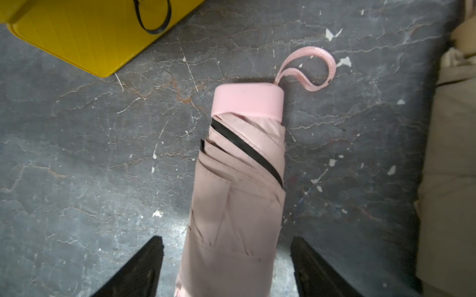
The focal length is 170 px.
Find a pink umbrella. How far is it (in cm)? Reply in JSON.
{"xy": [238, 194], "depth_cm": 9.9}
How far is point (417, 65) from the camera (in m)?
0.117
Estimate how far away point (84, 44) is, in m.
0.142
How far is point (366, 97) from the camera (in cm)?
12.3
